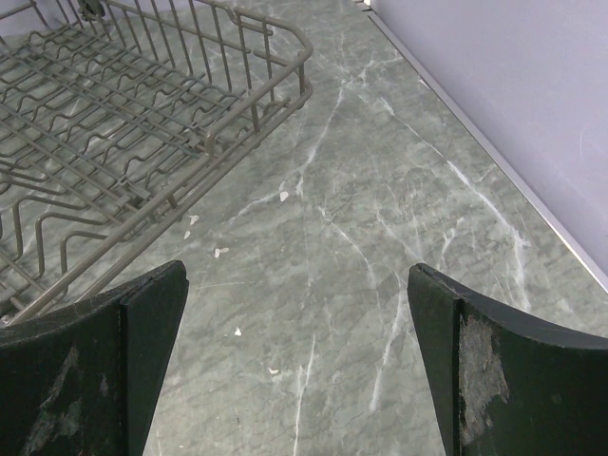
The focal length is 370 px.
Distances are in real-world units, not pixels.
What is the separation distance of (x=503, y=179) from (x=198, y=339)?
287 millimetres

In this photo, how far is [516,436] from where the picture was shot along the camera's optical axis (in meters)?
0.078

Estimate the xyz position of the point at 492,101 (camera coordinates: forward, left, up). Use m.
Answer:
(0.387, -0.190, 0.130)

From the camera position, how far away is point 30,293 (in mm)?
269

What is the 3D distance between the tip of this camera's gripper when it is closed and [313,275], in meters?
0.130

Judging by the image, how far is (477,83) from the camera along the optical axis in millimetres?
402

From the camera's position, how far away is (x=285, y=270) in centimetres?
28.0

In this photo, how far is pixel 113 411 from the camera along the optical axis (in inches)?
3.59

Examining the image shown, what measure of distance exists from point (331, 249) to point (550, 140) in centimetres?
22.3

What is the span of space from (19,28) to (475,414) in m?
0.653

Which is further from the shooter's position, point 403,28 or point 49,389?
point 403,28

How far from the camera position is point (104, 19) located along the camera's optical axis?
0.496m

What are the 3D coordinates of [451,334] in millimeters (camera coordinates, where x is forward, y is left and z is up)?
(108, -41, -32)

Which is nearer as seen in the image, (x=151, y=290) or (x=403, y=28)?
(x=151, y=290)

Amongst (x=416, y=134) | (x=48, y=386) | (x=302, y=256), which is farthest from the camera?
(x=416, y=134)

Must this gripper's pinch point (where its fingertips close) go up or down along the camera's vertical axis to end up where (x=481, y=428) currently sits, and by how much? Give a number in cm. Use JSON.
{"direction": "down", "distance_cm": 3.3}

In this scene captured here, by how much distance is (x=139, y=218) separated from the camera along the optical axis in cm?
20.7

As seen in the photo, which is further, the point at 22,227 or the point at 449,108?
the point at 449,108

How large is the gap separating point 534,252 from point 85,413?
30.5 centimetres

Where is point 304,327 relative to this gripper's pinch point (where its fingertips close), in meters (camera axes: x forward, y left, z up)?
(0.105, 0.001, -0.053)

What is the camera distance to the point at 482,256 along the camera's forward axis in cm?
28.6

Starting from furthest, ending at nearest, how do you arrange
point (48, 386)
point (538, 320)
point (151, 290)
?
1. point (151, 290)
2. point (538, 320)
3. point (48, 386)

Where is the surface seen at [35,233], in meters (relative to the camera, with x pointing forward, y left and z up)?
(0.300, 0.224, -0.006)

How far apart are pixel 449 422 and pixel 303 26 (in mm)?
507

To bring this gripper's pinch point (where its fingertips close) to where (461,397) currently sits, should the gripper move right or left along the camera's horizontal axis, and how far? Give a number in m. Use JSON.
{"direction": "right", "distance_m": 0.044}

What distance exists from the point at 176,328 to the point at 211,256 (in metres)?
0.155

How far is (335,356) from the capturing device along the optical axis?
0.242m
